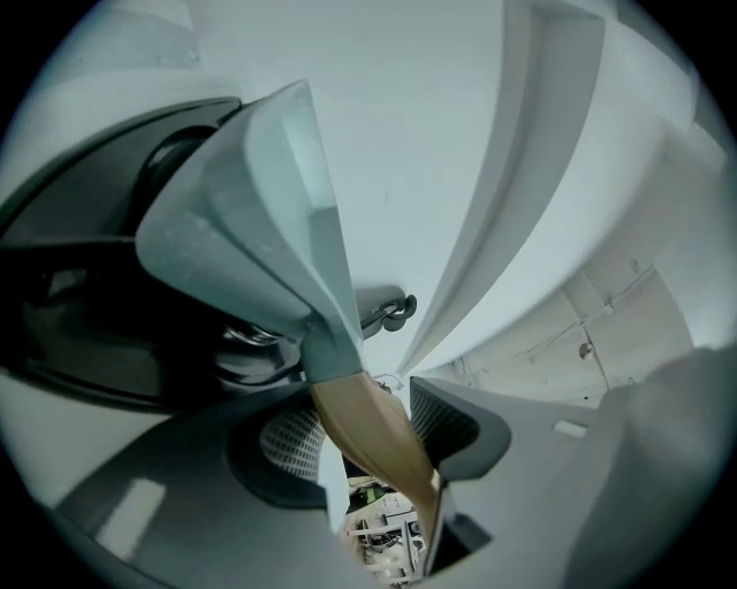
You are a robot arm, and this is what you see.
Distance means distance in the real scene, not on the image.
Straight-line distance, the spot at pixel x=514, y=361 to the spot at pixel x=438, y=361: 50.9 inches.
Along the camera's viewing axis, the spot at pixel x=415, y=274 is 28.3 inches out.
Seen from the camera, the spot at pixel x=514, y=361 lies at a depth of 85.5 inches.
